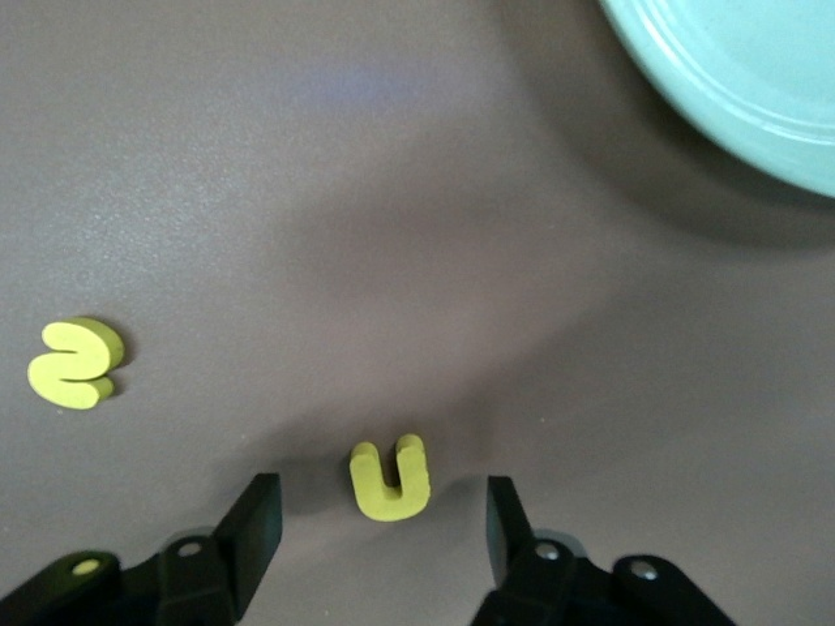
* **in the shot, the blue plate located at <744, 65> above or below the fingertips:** Above
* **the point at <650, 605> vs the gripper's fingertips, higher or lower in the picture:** Lower
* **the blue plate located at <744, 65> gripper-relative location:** Right by 0.10 metres; up by 0.13 metres; back by 0.01 metres
